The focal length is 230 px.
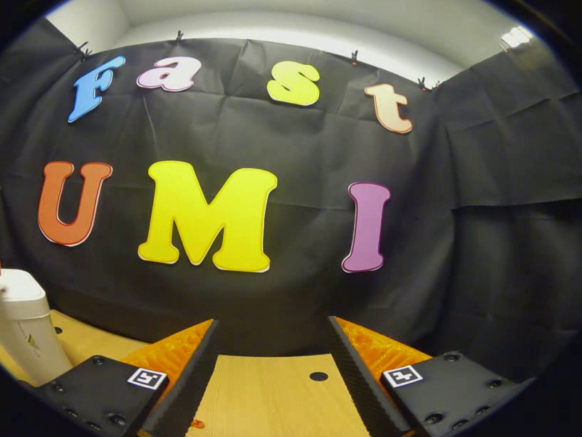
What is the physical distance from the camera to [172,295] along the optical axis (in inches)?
20.03

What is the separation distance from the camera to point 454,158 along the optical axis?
780 millimetres

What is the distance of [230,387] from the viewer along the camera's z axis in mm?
419

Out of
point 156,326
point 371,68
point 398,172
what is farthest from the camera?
point 371,68

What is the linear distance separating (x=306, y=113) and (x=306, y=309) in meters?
0.694

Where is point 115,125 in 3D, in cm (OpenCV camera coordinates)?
(-53.9, -33.6, 49.6)

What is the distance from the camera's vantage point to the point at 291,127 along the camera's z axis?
2.162 feet

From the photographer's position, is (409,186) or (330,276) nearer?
(330,276)

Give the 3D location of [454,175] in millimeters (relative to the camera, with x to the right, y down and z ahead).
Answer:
(702, -208, 776)

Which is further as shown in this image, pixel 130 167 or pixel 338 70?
pixel 338 70

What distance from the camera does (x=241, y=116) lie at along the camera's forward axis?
62.0cm

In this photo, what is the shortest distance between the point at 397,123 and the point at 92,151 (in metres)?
1.104

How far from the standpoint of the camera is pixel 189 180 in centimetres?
54.0

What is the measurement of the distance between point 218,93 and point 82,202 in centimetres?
57.9

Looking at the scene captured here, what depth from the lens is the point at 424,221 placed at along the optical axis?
2.369ft

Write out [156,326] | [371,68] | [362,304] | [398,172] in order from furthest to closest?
[371,68], [398,172], [362,304], [156,326]

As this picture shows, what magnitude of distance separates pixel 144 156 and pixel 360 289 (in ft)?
2.517

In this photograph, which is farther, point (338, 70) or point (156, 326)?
point (338, 70)

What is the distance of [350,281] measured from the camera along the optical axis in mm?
626

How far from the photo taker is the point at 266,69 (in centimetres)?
67.5

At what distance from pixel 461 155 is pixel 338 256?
0.755 m

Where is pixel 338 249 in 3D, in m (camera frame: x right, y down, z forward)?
(0.133, 0.096, 0.615)

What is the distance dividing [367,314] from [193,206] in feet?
2.088
